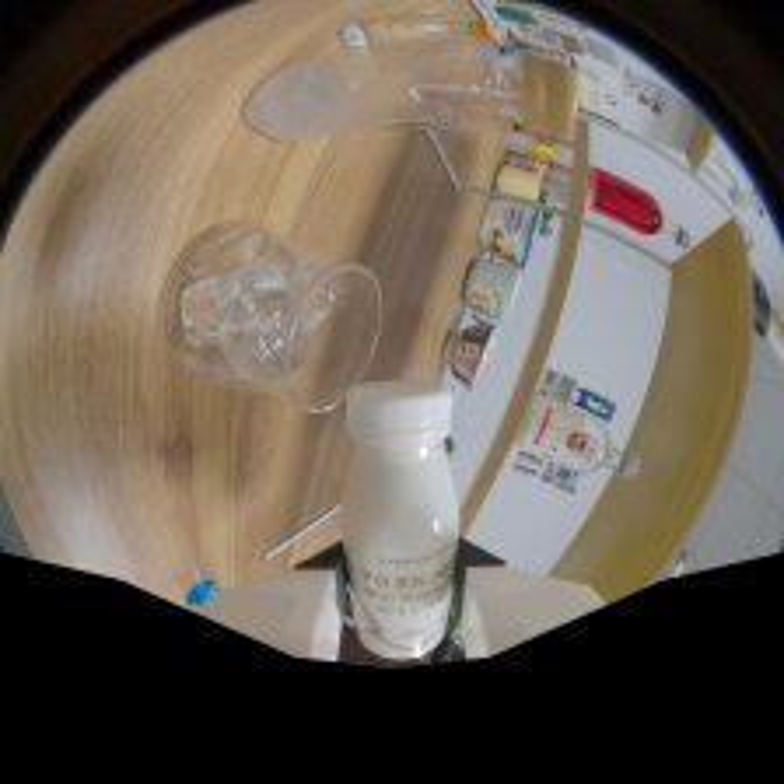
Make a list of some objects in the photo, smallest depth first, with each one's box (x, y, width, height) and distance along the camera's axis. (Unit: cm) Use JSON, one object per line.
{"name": "clear glass cup", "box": [161, 220, 221, 193], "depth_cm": 10.0}
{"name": "clear bottle", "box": [518, 399, 122, 81], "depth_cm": 16.2}
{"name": "blue plastic object", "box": [186, 581, 31, 28], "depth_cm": 17.8}

